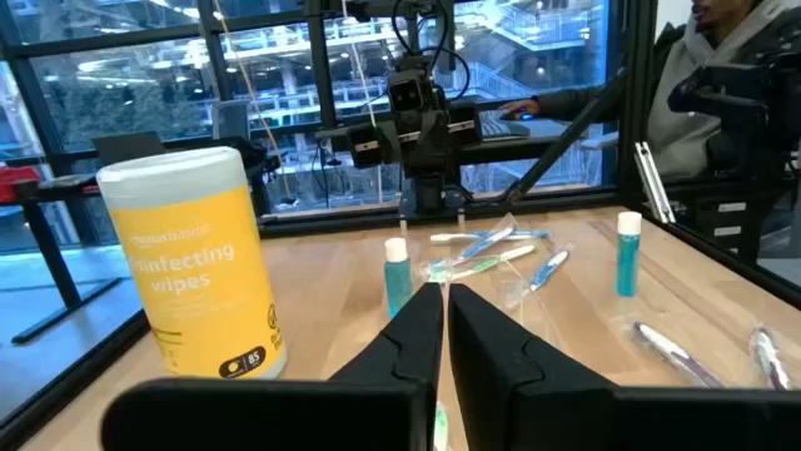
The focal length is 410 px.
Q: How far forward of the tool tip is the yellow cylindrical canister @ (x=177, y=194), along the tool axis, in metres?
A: 0.188
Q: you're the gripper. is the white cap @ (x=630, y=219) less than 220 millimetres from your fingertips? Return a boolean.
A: False
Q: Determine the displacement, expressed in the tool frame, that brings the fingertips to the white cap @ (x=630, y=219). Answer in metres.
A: 0.232 right, 0.083 down, 0.315 forward
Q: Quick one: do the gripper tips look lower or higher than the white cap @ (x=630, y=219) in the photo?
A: Lower
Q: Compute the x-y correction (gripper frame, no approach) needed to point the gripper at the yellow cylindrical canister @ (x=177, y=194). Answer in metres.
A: 0.177 left, 0.021 down
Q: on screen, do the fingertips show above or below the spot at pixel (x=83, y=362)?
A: Above
